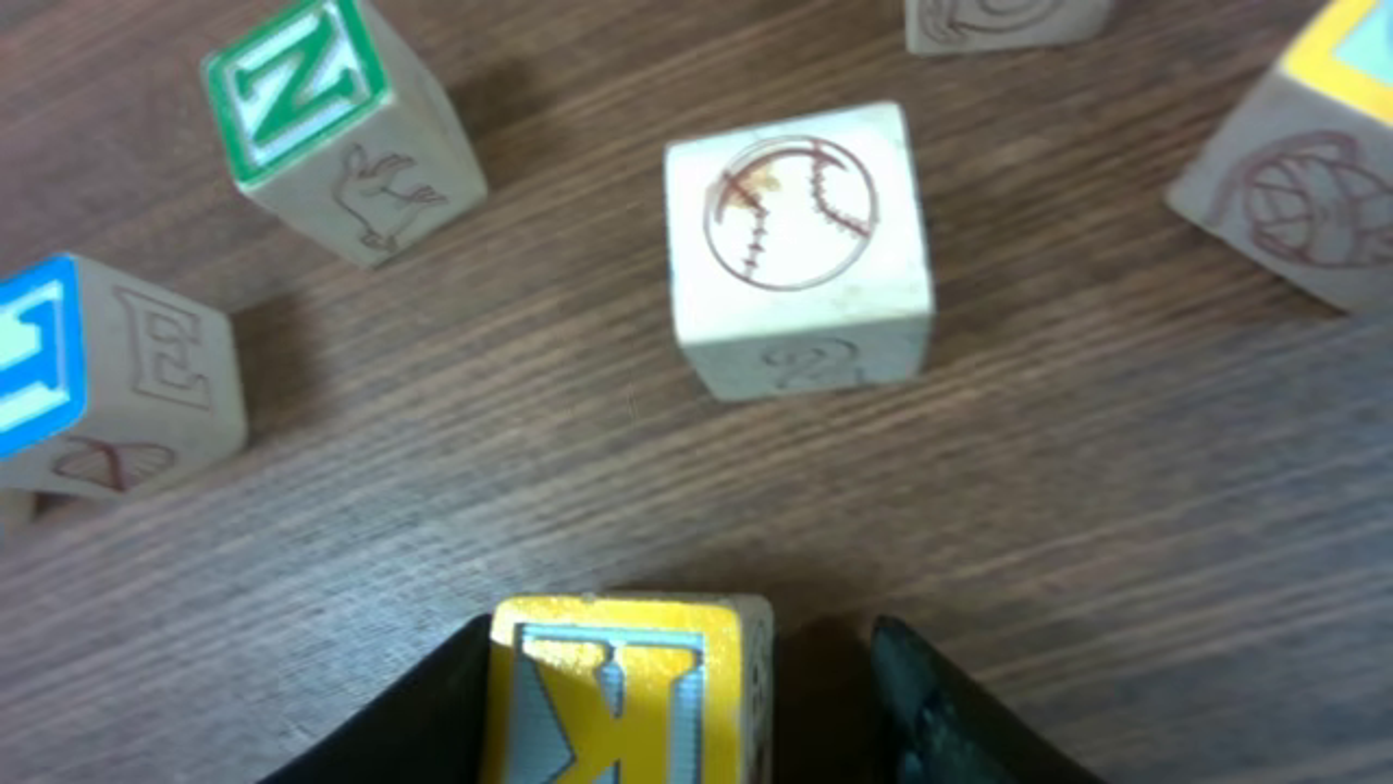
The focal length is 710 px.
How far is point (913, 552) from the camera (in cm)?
10.3
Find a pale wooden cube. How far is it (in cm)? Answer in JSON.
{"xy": [122, 414], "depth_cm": 11.3}
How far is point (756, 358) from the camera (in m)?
0.095
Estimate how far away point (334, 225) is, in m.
0.124
